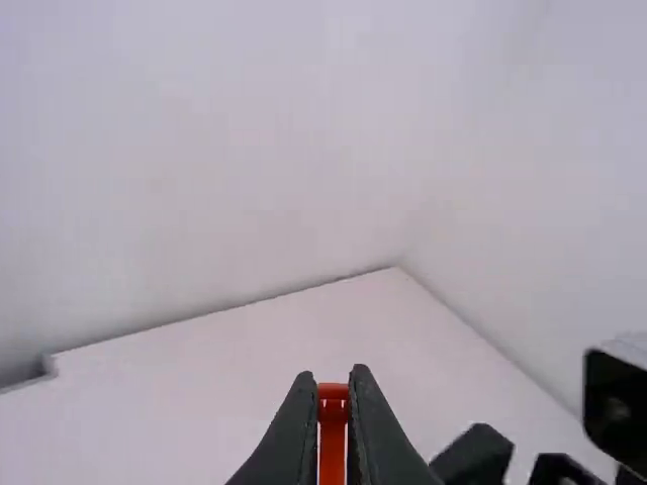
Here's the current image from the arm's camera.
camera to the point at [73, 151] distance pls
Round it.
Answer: The camera is 34 cm from the point at [73, 151].
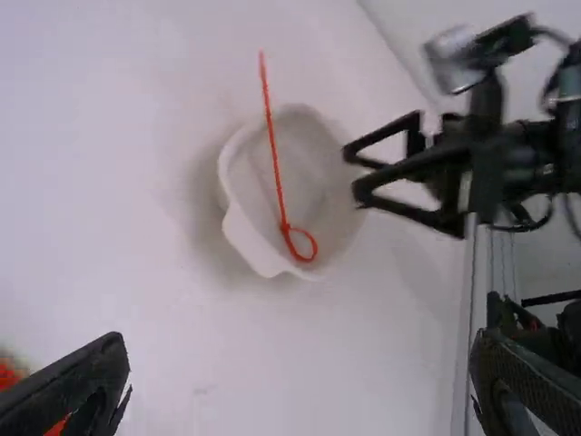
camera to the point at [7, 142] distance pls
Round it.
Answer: The camera is 22 cm from the point at [7, 142].
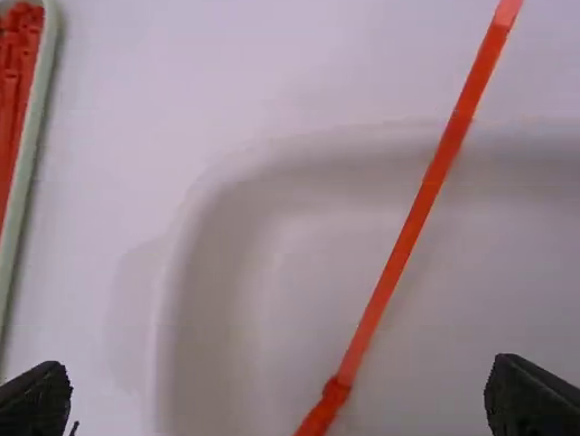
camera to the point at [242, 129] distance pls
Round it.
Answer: The camera is 22 cm from the point at [242, 129].
